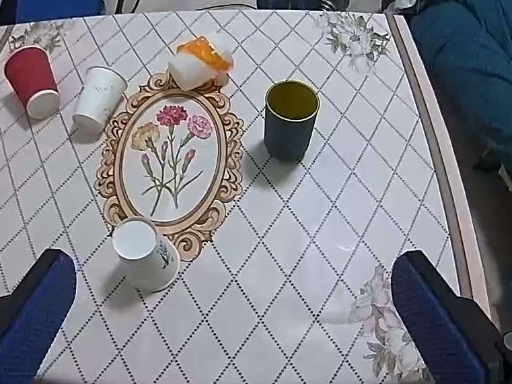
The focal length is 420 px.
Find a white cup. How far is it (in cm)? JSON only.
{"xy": [151, 263], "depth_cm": 44.6}
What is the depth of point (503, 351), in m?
0.070
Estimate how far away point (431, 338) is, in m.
0.091
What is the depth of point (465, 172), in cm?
140.9
